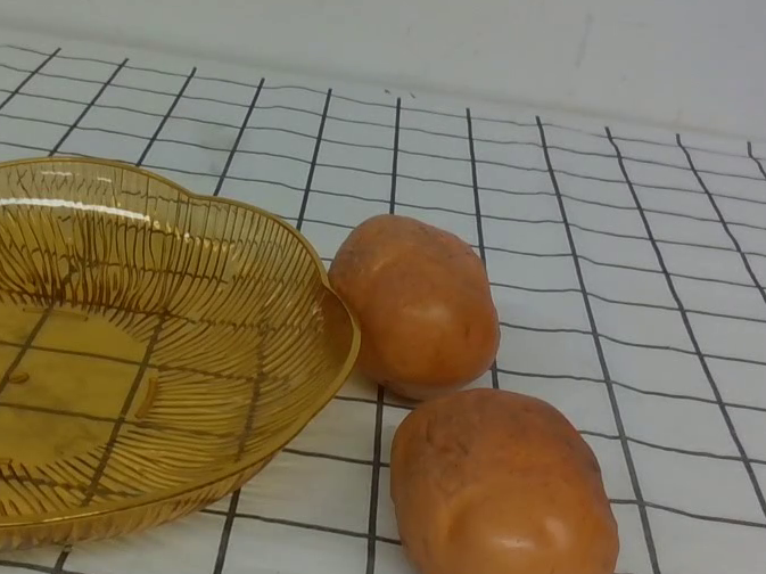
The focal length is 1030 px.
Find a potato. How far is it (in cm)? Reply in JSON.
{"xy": [504, 515], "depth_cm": 29.5}
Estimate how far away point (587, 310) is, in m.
0.500
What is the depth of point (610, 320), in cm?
49.4
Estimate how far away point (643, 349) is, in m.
0.476
